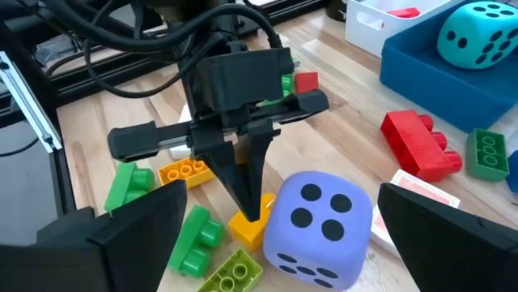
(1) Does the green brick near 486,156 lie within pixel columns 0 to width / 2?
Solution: no
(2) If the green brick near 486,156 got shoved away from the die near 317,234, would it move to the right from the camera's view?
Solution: yes
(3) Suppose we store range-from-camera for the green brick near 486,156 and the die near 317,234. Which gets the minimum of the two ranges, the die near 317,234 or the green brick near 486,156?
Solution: the die
